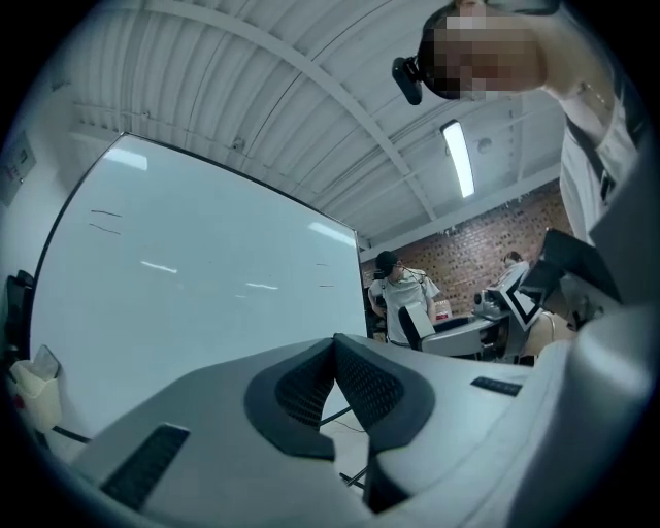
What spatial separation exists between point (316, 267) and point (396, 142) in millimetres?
1669

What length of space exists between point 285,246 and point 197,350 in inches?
15.93

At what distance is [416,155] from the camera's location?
1.452m

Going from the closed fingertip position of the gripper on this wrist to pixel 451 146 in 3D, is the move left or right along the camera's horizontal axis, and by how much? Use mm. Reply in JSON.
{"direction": "right", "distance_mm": 1060}

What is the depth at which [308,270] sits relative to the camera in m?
0.580

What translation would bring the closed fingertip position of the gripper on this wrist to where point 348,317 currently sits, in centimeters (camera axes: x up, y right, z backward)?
(-17.8, 6.4, -53.6)

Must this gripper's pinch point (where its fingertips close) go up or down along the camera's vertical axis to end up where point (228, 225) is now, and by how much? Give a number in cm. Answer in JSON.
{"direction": "up", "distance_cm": 16.9}

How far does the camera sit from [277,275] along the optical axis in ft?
1.592

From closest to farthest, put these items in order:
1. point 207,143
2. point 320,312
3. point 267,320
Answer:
point 267,320, point 320,312, point 207,143

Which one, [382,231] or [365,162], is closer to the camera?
[365,162]

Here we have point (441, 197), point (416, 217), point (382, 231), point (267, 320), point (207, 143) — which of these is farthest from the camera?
point (382, 231)

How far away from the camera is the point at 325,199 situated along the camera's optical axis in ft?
6.890

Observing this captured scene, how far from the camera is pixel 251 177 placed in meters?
0.516

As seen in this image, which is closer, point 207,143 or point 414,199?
point 207,143

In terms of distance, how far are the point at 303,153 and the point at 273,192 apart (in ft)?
4.084

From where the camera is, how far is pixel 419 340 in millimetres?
173

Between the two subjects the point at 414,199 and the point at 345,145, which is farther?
the point at 414,199

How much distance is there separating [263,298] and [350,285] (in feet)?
1.342

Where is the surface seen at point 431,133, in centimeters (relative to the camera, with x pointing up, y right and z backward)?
(138.1, 106.4, -119.1)

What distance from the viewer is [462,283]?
6.276ft

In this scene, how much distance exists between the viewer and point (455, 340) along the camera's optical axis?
0.460 ft

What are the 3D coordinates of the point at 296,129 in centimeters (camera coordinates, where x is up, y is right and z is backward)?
(128.2, -33.2, -119.8)

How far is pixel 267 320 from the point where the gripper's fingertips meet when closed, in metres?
0.378

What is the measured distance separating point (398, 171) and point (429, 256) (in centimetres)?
143.5

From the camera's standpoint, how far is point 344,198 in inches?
82.69

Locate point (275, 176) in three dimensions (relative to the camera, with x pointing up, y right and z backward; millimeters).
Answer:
(1042, -665, -1673)

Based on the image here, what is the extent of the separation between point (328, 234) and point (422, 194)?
6.208ft
